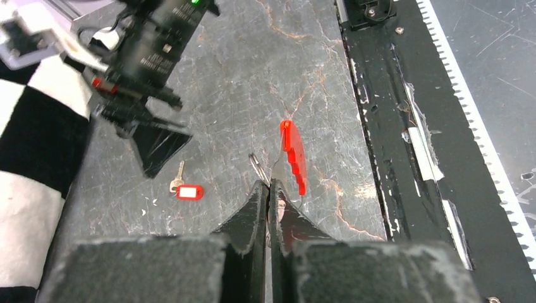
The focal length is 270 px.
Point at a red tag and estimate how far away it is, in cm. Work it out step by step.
Pixel: (188, 192)
Edge pixels: (176, 192), (203, 192)
Span in the image = 203 − 176 = 27 px
Actual span ≈ 4.3 cm
Depth = focal length × actual span ÷ span in the image = 270 × 4.3 ÷ 27 = 43.0 cm
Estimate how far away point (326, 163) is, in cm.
36.2
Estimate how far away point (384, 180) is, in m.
0.33
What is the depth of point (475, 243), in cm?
27.4
